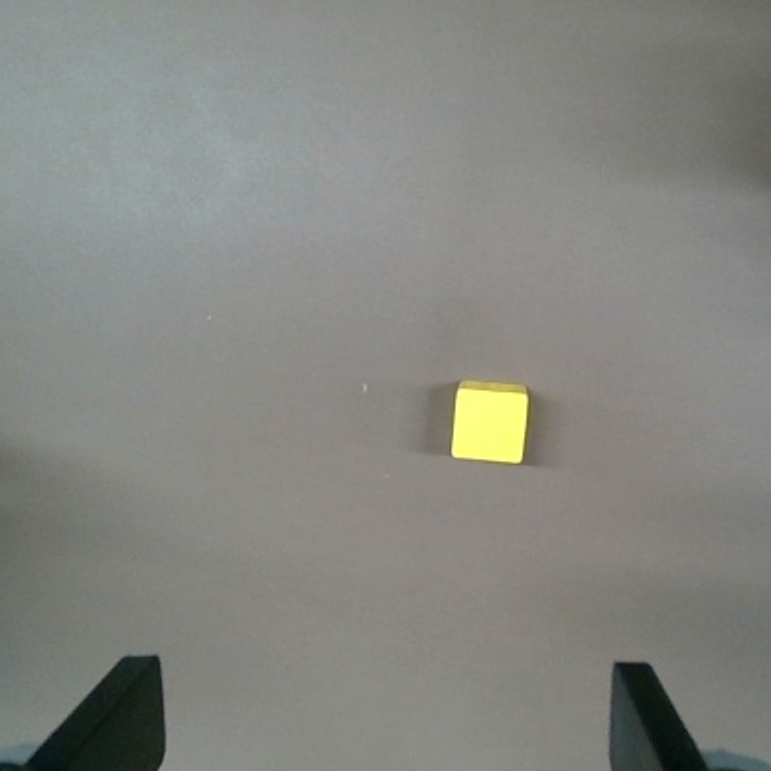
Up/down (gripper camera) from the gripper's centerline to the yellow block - up
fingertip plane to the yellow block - 37.3 cm
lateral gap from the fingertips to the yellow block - 4.6 cm right
